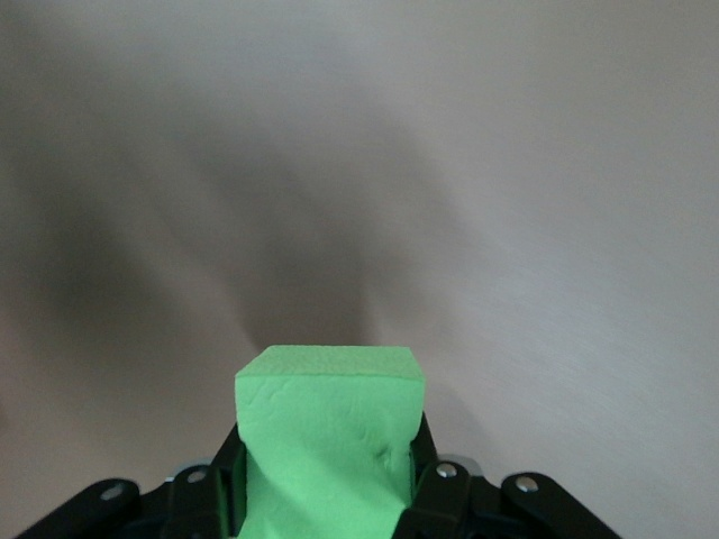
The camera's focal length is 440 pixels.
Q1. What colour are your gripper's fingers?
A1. Black

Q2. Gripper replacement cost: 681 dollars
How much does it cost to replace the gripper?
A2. Replacing the gripper costs 681 dollars.

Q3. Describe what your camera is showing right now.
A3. A bright green block is held between black gripper fingers above a plain, pale grey surface with soft shadows on it.

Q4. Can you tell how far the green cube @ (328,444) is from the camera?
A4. approx. 5.2 inches

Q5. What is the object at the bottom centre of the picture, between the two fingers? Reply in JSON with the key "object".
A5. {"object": "green block"}

